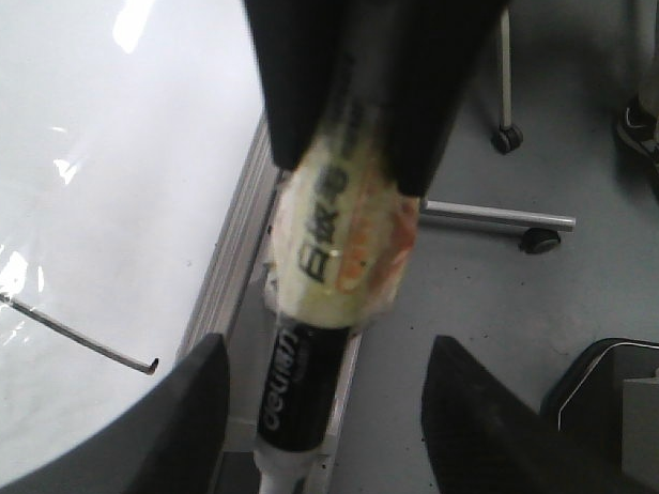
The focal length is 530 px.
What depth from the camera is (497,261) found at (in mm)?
1079

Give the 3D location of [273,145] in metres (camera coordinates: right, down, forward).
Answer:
(-0.010, -0.017, 0.089)

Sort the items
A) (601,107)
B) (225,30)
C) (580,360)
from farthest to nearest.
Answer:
1. (601,107)
2. (580,360)
3. (225,30)

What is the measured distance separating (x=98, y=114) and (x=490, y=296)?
3.120 ft

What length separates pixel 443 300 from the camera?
1075mm

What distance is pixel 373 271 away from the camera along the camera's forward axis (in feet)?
0.317

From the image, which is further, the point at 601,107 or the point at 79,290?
the point at 601,107

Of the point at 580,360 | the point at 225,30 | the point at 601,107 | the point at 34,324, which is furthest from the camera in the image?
the point at 601,107

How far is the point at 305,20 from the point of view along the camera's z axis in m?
0.069

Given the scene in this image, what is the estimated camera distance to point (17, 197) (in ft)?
0.636

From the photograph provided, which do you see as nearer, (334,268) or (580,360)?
(334,268)

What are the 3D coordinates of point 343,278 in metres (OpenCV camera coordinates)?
(0.003, 0.006, 0.095)

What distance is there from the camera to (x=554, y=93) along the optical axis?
3.855 feet

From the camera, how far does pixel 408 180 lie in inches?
3.38

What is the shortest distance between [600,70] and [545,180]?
297mm

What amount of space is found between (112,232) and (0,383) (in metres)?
0.065

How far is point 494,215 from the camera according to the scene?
102.7 centimetres

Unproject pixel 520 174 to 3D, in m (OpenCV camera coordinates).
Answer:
(0.409, -0.155, 1.131)

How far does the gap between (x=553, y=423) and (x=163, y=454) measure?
903 millimetres

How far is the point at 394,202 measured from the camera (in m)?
0.090

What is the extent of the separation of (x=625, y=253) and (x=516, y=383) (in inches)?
13.08

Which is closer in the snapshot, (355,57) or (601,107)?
(355,57)

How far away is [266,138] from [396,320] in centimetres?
86.1
